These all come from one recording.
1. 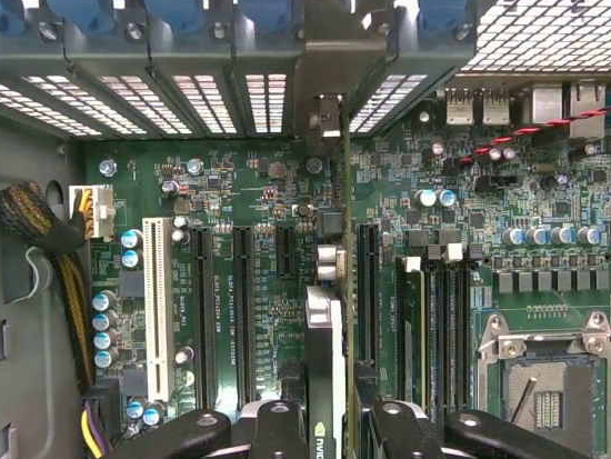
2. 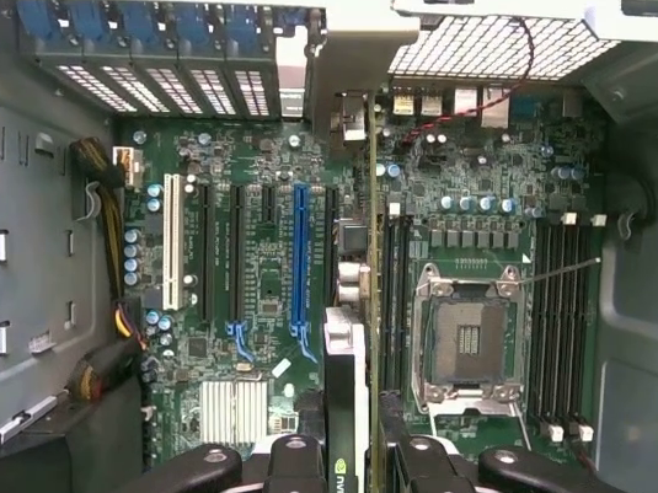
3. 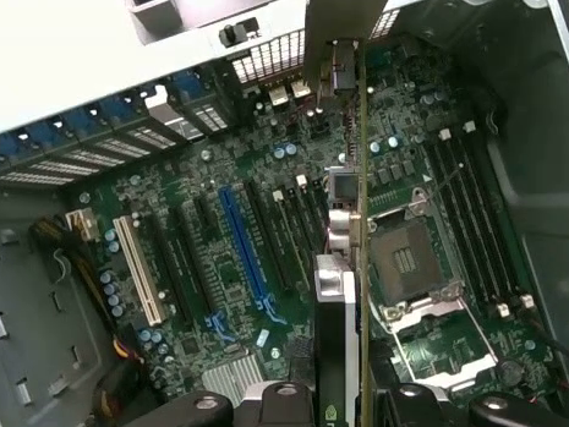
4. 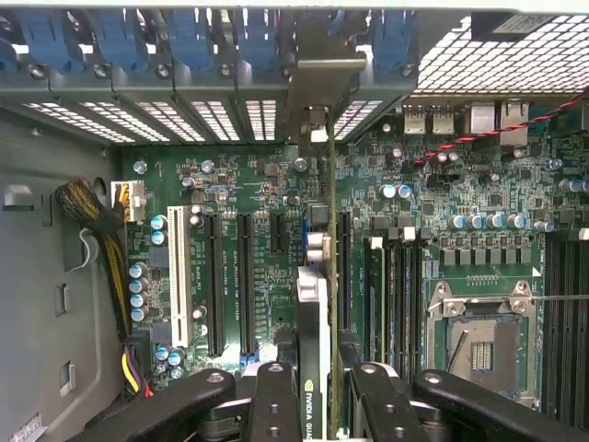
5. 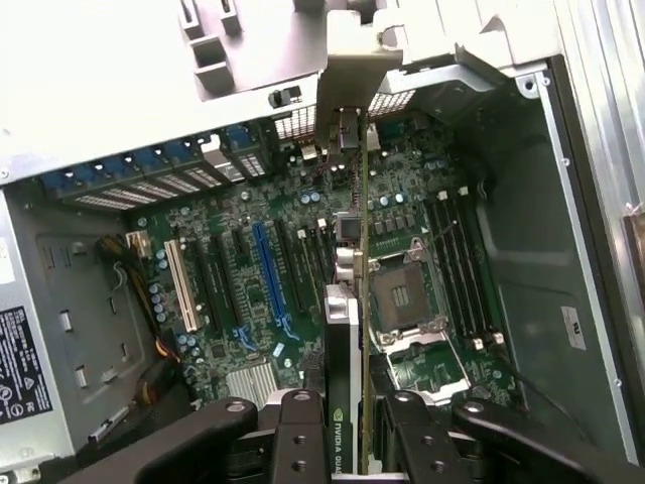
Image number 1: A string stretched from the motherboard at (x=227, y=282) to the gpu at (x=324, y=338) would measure 0.093 m.
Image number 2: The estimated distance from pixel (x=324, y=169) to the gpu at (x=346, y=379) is 0.213 m.
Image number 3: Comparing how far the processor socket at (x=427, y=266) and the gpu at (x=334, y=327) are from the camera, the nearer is the gpu.
